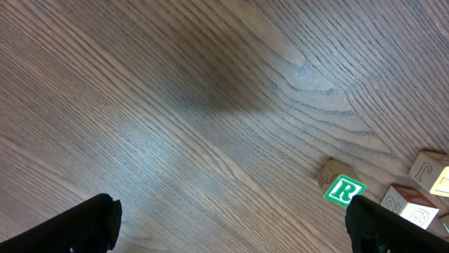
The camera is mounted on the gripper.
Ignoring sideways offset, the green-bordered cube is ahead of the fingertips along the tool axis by 3.9 inches.
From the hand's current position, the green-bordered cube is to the right.
